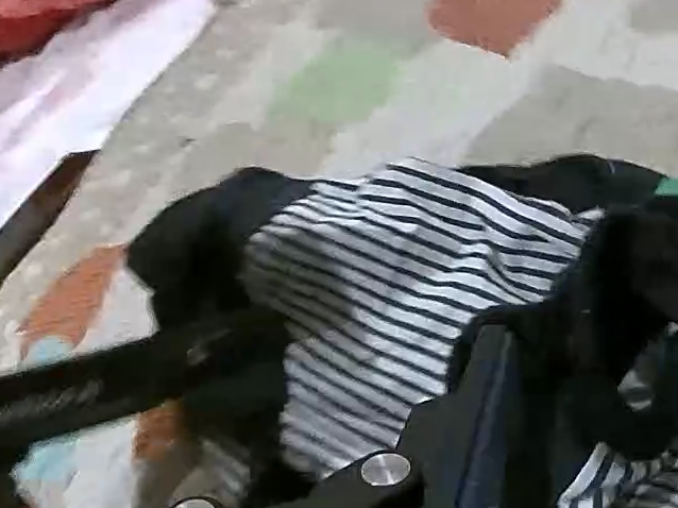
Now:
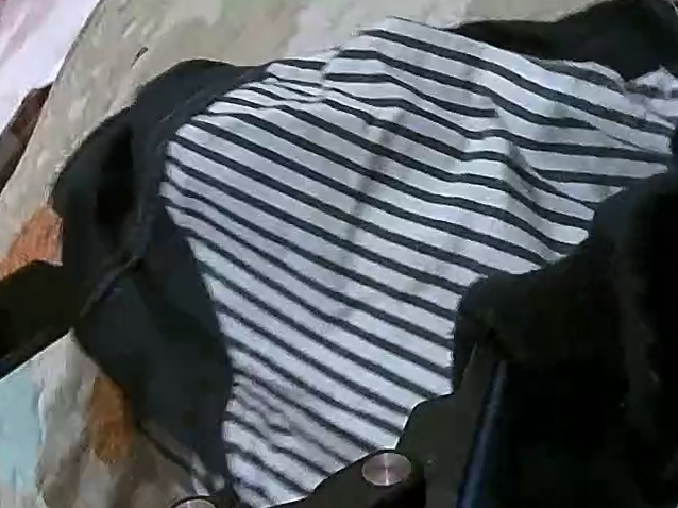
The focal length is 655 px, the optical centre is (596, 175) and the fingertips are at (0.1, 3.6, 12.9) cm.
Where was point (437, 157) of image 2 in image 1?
[441, 257]
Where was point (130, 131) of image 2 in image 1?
[214, 226]
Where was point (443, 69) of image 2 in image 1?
[447, 196]
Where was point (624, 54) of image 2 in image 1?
[573, 194]
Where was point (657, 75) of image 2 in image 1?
[593, 212]
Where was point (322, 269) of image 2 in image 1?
[357, 328]
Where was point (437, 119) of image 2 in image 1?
[442, 231]
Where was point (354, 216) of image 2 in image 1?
[384, 286]
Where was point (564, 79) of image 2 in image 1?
[531, 209]
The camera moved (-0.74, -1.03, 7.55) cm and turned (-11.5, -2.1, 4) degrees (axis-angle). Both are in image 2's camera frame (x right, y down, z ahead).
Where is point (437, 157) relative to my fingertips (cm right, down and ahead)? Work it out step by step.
Same point in image 1: (441, 257)
Lens distortion: small
With the camera's turn undone = (441, 257) rotated by (11.5, 2.1, -4) degrees = (469, 135)
Disparity in x = 469 - 437 = 32 px
Pixels from centre = 469 - 596 = -127 px
Depth = (focal length * move right - pixels from centre * move ahead) / disparity = (655 * (-0.74) - (-127) * 7.55) / 32 = (-484.7 - (-958.85)) / 32 = 474.15 / 32 = 14.8 cm
Right of the camera = (x - centre x) * depth / focal length = (437 - 596) * 14.8 / 655 = -3.6 cm
Down from the camera = (y - centre y) * depth / focal length = (157 - 175) * 14.8 / 655 = -0.4 cm
From the fingertips = (right, down, depth) - fingertips = (-3.6, -0.4, 14.8) - (0.1, 3.6, 12.9) = (-3.7, -4.0, 1.9) cm
Between the fingers? no
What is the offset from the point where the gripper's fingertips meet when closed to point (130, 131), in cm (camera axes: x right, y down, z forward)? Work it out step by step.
Same point in image 1: (214, 226)
Lens distortion: too large to triangulate
Depth by eye ≈ 16.1 cm
Right of the camera ≈ -14.1 cm
Down from the camera ≈ -1.3 cm
From the fingertips = (right, down, depth) - fingertips = (-14.1, -1.3, 16.1) - (0.1, 3.6, 12.9) = (-14.2, -4.9, 3.2) cm
Between the fingers? no
